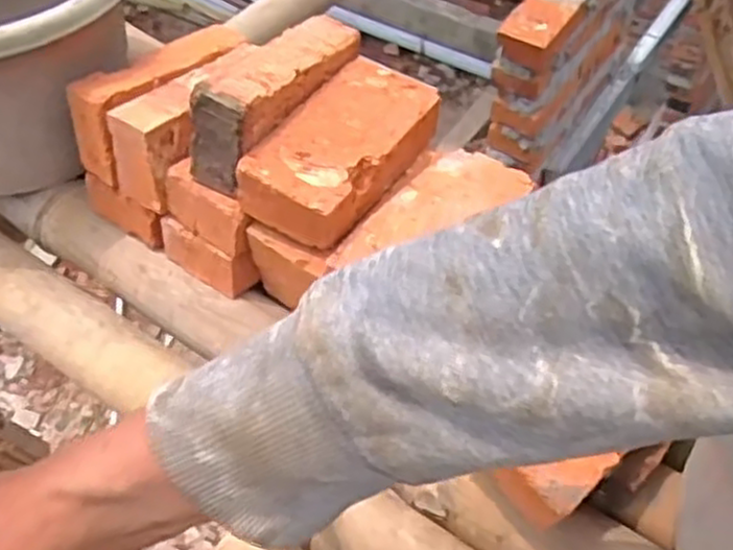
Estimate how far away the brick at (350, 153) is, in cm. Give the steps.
Opposite edges: (409, 76), (265, 225)
True size ≈ 15.3 cm
Size in pixels = sqrt((409 - 265)^2 + (225 - 76)^2) = 207 px
Focal length ≈ 750 px
Distance from the camera = focal length * true size / size in pixels = 750 * 15.3 / 207 = 55.4 cm
